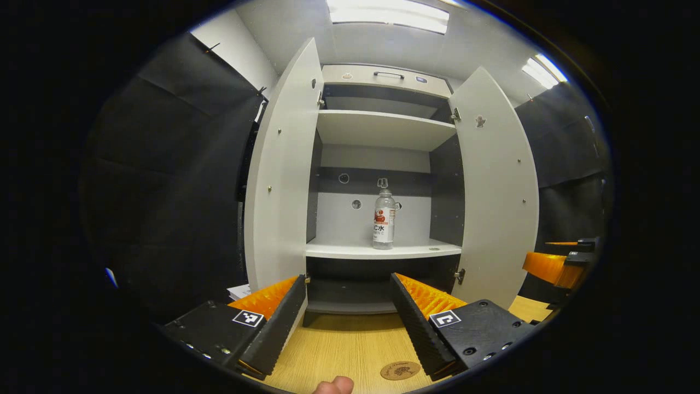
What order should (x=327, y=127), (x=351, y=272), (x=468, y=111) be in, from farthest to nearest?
(x=351, y=272) > (x=327, y=127) > (x=468, y=111)

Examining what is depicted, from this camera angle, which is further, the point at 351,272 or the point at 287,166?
the point at 351,272

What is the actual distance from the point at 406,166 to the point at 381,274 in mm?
522

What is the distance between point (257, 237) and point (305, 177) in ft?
0.77

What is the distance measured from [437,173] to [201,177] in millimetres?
1035

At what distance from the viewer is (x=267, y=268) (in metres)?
0.20

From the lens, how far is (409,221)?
68.2 cm

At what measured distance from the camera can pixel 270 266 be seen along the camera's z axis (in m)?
0.20

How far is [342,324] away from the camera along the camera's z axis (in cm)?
46.1

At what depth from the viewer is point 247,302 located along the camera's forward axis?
84 millimetres

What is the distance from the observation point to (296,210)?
32.8 centimetres

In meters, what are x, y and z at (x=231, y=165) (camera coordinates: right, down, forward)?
(-0.654, -0.215, 0.792)

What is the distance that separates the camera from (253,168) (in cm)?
17.5

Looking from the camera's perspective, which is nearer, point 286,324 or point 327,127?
point 286,324

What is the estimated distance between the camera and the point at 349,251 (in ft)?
1.41

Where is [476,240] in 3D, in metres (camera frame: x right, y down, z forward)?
(0.342, 0.125, 0.369)

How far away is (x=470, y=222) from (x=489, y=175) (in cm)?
15.9
